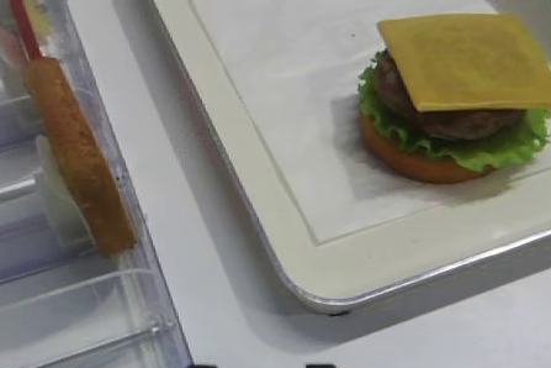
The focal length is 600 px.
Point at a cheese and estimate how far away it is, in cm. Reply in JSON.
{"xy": [472, 59], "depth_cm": 34.3}
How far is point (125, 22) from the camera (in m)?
0.445
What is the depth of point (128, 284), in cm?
32.4
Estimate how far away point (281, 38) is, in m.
0.428
